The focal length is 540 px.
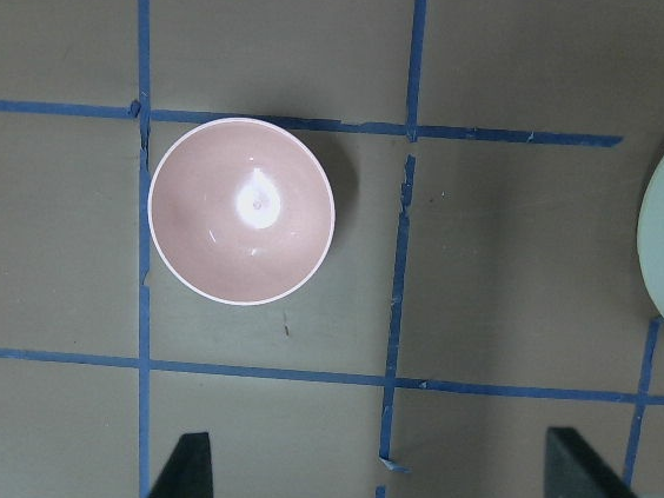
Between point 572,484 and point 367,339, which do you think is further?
point 367,339

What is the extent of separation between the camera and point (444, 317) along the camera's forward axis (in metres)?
0.509

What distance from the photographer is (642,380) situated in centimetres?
51.1

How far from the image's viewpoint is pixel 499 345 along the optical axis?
0.511 metres

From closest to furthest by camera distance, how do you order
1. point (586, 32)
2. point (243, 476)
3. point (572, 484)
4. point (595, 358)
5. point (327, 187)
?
point (572, 484), point (327, 187), point (586, 32), point (595, 358), point (243, 476)

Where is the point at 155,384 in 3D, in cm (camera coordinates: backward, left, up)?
(-53.6, 17.3, -13.3)

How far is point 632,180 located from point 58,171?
51.5 cm

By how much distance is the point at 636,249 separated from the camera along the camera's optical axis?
48.8 centimetres

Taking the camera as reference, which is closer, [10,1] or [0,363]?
[10,1]

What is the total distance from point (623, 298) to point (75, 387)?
0.530 meters

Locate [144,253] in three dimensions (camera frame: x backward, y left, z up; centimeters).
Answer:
(-51.0, 17.6, -0.4)

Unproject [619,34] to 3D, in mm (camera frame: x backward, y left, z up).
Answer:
(-453, -241, 180)

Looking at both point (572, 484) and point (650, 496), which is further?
point (650, 496)

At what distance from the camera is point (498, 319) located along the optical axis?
507mm

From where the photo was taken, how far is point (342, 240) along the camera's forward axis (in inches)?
19.66

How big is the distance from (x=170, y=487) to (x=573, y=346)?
0.471 m

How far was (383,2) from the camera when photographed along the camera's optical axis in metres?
0.457

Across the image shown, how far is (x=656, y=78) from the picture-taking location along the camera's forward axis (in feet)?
1.503

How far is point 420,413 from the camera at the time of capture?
1.734 feet

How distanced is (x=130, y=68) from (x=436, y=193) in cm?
29.2

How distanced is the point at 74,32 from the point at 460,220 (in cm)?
37.8

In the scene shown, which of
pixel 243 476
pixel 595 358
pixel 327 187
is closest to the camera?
pixel 327 187

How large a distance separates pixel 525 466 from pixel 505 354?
0.119 meters
